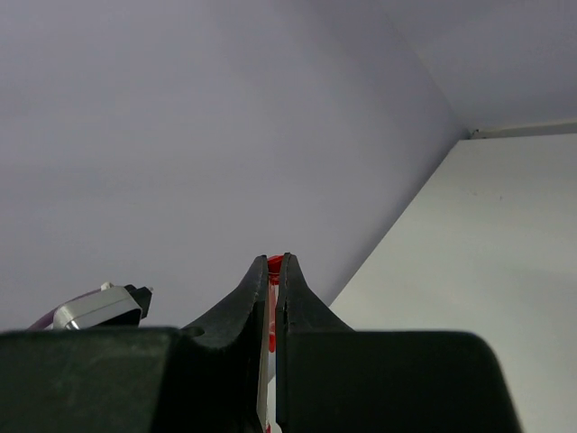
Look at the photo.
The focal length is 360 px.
Guess how far pixel (51,116) is from the lens.
About 0.491 metres.
Need the farther of pixel (190,315) and pixel (63,151) from the camera.
I think pixel (190,315).
Give the 3D distance separating pixel (190,315) and pixel (94,174).
Somewhere around 0.272 metres.
What distance is pixel (94,174) from the camera at?
0.521 metres.
